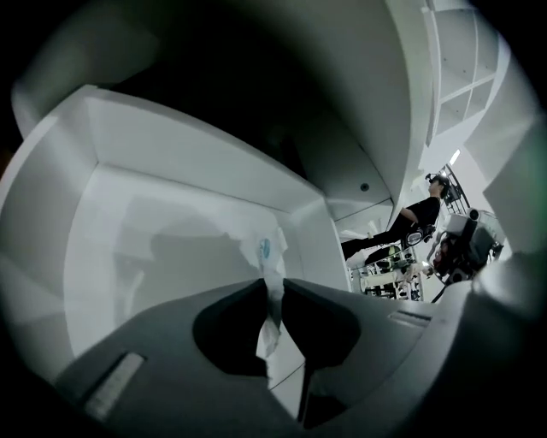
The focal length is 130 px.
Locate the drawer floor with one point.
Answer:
(154,249)

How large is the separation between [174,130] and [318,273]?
0.271 metres

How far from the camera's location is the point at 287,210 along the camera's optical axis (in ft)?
0.839

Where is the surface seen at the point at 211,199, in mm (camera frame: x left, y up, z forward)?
(83, 23, 160)

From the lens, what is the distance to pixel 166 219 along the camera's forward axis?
114 millimetres

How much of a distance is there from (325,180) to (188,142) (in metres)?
0.223

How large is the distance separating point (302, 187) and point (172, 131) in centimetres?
17.0

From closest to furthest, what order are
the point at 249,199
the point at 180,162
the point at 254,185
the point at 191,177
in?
the point at 180,162 < the point at 191,177 < the point at 254,185 < the point at 249,199

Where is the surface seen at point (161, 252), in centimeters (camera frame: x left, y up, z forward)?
(11.1, -3.5, 10.1)

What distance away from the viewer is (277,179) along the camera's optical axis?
16.1 cm

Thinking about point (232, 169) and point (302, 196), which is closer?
point (232, 169)

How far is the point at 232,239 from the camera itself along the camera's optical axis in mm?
164

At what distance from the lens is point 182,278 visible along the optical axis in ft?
0.353

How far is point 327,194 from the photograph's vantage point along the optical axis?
0.236m

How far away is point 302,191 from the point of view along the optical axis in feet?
0.645

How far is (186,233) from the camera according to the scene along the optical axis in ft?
0.413

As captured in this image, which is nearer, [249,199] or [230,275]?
[230,275]

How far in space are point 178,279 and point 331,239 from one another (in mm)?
223
